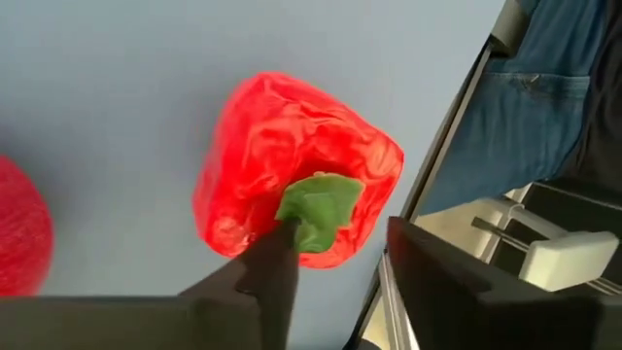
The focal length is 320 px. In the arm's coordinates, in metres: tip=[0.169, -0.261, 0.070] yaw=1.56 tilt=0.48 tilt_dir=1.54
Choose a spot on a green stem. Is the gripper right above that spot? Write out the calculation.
Green stem: at (319, 206)
Going straight down, the gripper lands at: (342, 233)
Gap right in the image ≈ -0.010 m
Gap up in the image ≈ 0.013 m
Image right, in the arm's axes = (cos(yaw), sin(yaw)) = (cos(1.56), sin(1.56)) = (0.011, 1.000)
Image up, in the arm's axes = (-sin(yaw), cos(yaw)) = (-1.000, 0.011)
Move = gap right × image right + gap up × image up = -0.010 × (0.011, 1.000) + 0.013 × (-1.000, 0.011) = (-0.013, -0.010) m
Goal = tip + move = (0.169, -0.261) + (-0.013, -0.010) = (0.156, -0.271) m
Distance to move = √((-0.013)² + (-0.010)²) = 0.016 m
Lined up (within 0.02 m)? 0.016 < 0.02, so yes
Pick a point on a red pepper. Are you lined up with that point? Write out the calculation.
Red pepper: at (291, 166)
Going straight down, the gripper lands at: (342, 233)
Gap right in the image ≈ -0.016 m
Gap up in the image ≈ 0.026 m
Image right, in the arm's axes = (cos(yaw), sin(yaw)) = (cos(1.56), sin(1.56)) = (0.011, 1.000)
Image up, in the arm's axes = (-sin(yaw), cos(yaw)) = (-1.000, 0.011)
Move = gap right × image right + gap up × image up = -0.016 × (0.011, 1.000) + 0.026 × (-1.000, 0.011) = (-0.026, -0.016) m
Goal = tip + move = (0.169, -0.261) + (-0.026, -0.016) = (0.143, -0.277) m
Distance to move = √((-0.026)² + (-0.016)²) = 0.031 m
Lined up (within 0.02 m)? 0.031 ≥ 0.02, so no
